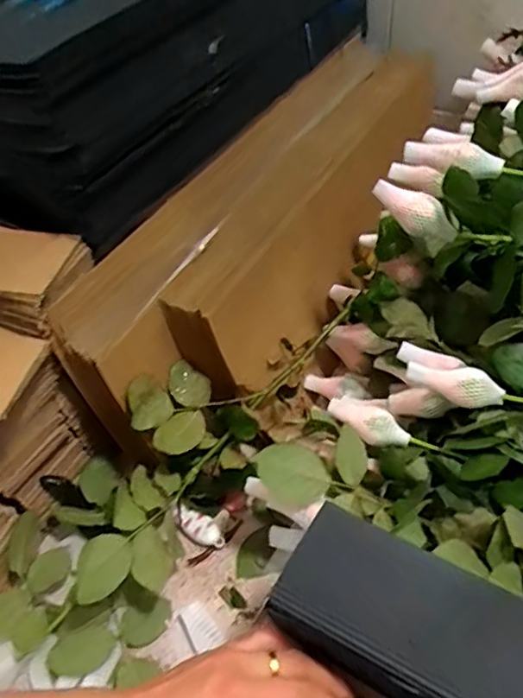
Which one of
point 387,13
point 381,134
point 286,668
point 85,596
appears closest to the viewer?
point 286,668

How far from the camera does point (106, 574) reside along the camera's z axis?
1.543 ft

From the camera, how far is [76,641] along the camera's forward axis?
1.631ft

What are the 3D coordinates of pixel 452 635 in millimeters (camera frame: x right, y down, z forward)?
(124, 186, 361)

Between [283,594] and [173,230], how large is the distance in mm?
342

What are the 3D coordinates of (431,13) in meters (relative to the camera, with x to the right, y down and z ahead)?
(0.244, -0.481, 0.798)

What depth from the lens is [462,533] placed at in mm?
439

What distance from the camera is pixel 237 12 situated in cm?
53.5

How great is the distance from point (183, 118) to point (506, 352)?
0.38 meters

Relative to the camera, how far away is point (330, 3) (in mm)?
681

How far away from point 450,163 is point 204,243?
0.793 ft

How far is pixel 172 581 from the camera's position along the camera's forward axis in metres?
0.56

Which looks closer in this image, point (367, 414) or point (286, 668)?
point (286, 668)

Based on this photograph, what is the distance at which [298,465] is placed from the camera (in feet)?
1.51

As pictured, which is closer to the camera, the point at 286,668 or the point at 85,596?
the point at 286,668

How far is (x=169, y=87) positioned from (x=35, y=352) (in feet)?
0.87

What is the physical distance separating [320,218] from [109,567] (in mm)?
420

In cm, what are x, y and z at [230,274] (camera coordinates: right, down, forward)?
(-2.8, -6.9, 51.5)

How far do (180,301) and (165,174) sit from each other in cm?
15.0

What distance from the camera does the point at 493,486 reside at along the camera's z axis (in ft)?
1.61

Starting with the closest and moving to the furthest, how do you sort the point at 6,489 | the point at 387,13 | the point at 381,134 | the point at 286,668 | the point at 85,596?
the point at 286,668 < the point at 85,596 < the point at 6,489 < the point at 381,134 < the point at 387,13

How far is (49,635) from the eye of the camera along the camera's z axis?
504 mm

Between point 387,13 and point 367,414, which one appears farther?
point 387,13
